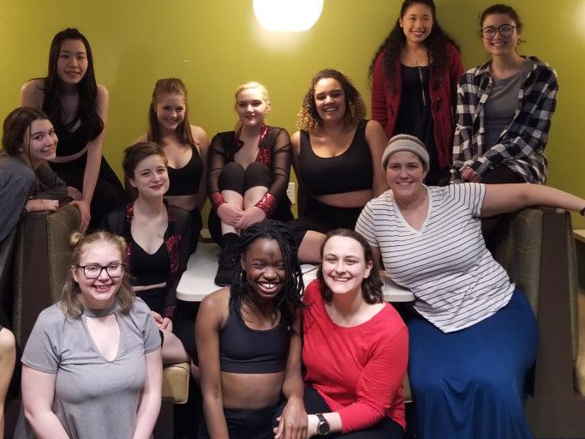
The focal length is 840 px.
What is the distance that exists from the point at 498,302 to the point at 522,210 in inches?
15.0

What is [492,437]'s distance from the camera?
2.95m

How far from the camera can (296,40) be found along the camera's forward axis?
14.3 ft

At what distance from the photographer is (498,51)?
377 centimetres

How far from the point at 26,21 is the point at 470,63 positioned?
7.51ft

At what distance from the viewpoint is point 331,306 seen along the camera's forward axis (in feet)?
9.67

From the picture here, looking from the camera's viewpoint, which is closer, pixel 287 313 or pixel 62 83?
pixel 287 313

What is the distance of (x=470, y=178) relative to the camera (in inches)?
147

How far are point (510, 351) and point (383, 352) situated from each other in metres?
0.55

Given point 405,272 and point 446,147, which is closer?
point 405,272

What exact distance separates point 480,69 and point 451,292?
1154mm

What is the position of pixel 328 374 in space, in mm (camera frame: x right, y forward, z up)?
(121, 2877, -525)

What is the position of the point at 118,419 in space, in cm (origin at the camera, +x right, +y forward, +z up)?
(-55, 264, -63)

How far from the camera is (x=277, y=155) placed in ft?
12.6

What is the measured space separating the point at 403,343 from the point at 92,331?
102 cm

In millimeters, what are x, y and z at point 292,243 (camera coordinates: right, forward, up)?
(0, 2894, -84)

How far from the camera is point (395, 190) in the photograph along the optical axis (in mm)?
3257

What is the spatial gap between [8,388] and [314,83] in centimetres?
184

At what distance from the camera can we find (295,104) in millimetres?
4417

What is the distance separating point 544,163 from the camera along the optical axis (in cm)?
383

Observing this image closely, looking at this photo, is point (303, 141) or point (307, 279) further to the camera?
point (303, 141)
